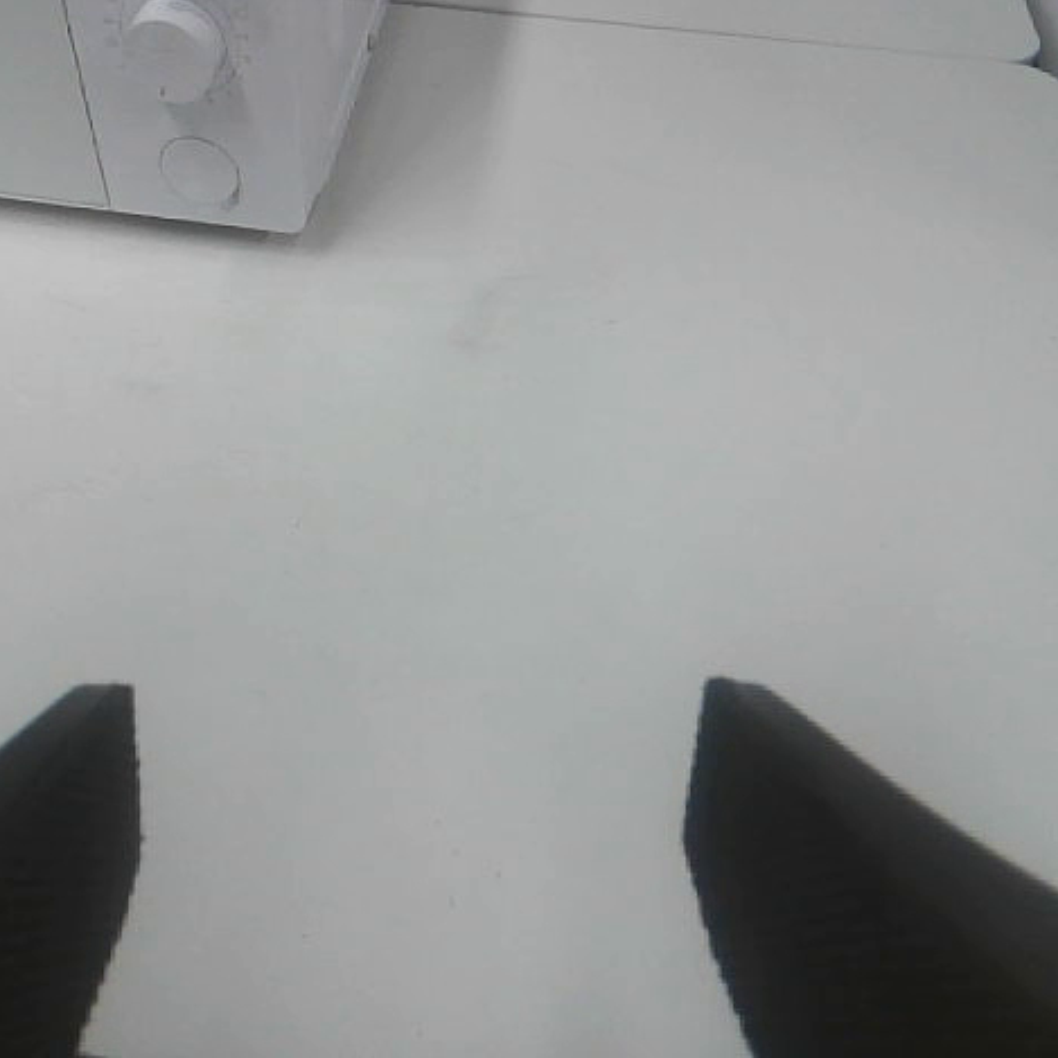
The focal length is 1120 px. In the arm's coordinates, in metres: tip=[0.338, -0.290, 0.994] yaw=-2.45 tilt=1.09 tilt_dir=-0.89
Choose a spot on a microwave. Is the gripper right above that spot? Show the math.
Microwave: pixel (177, 98)
Spot straight below the gripper: below the image
Gap right in the image ~ -0.082 m
Gap up in the image ~ 0.352 m
Image right, in the arm's axes = (cos(yaw), sin(yaw)) = (cos(-2.45), sin(-2.45)) = (-0.770, -0.638)
Image up, in the arm's axes = (-sin(yaw), cos(yaw)) = (0.638, -0.770)
Move = gap right * image right + gap up * image up = -0.082 * (-0.770, -0.638) + 0.352 * (0.638, -0.770) = (0.288, -0.219) m
Target = tip + move = (0.338, -0.290) + (0.288, -0.219) = (0.626, -0.509) m
Length of the move = sqrt(0.288**2 + (-0.219)**2) = 0.362 m
Lined up (within 0.02 m)? 0.362 >= 0.02, so no
